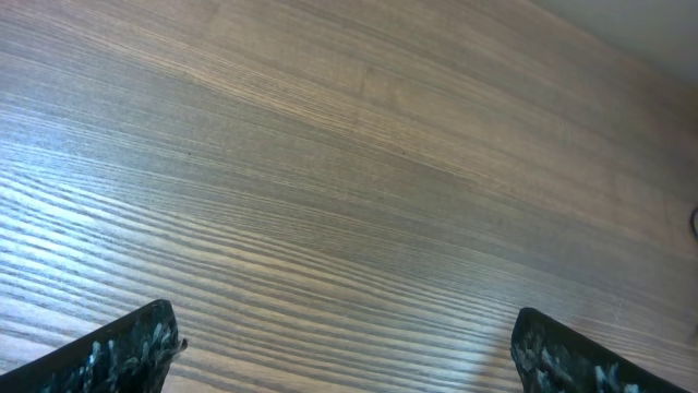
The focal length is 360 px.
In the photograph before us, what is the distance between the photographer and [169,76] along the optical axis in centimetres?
30.3

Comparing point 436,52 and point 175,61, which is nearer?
point 175,61

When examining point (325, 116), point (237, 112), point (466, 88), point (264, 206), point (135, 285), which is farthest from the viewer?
point (466, 88)

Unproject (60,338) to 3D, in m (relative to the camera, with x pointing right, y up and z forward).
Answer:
(-0.179, -0.087, 0.216)

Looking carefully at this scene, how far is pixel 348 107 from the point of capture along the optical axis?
0.36m

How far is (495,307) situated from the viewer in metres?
0.34

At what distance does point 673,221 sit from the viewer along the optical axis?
1.640 ft

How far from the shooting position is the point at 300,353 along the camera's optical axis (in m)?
0.26

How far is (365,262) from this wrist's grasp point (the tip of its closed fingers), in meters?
0.21

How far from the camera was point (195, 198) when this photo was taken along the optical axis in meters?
0.28

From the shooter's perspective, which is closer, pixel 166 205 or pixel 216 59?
pixel 166 205

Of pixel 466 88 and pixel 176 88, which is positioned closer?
pixel 176 88

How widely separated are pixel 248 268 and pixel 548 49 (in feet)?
1.80

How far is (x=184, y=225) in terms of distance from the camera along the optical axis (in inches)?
10.45

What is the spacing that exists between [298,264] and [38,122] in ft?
0.71

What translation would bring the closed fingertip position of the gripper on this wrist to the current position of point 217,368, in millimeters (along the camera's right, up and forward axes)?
(-90, -83, 145)

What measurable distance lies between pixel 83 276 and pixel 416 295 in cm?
25.1

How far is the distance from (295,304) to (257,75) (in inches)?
8.35

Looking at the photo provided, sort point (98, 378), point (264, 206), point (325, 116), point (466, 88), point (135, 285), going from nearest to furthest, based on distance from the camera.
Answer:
1. point (98, 378)
2. point (135, 285)
3. point (264, 206)
4. point (325, 116)
5. point (466, 88)

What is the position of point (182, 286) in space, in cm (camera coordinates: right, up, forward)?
(-11.9, -6.3, 25.0)

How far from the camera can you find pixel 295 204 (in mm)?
303

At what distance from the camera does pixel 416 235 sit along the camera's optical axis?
33.6 cm

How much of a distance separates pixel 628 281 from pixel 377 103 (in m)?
0.37

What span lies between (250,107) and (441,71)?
0.24 m

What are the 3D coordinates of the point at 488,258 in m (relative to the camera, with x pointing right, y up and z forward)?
(0.140, -0.061, 0.357)

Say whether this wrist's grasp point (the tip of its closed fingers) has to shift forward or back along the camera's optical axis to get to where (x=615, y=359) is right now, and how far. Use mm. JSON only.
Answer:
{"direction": "back", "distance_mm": 30}

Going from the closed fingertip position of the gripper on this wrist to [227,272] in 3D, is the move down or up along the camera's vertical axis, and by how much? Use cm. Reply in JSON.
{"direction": "down", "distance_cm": 2.2}
